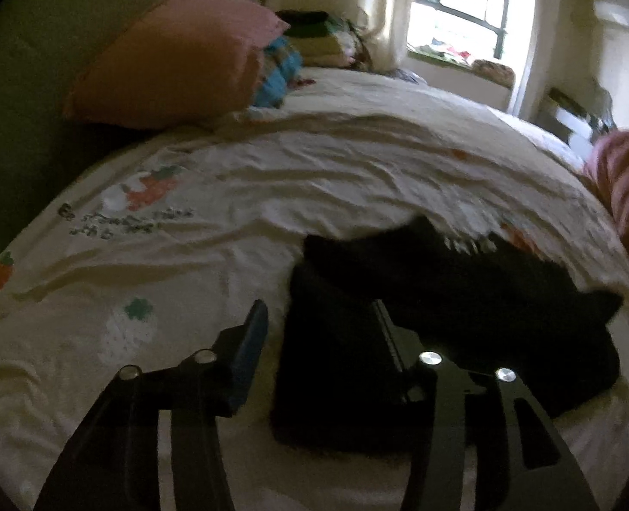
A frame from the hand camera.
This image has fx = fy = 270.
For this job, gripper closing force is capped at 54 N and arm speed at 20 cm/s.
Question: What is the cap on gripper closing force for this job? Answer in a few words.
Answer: 54 N

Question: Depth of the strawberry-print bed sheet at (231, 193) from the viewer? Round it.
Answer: 34 cm

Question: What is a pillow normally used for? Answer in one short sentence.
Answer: It supports the head while someone rests or sleeps.

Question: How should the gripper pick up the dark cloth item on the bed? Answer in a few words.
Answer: Pinch a fold and lift gently.

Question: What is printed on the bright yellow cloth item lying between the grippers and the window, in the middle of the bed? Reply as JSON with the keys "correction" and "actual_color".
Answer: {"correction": "The cloth item in the middle of the bed is not bright yellow", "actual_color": "black"}

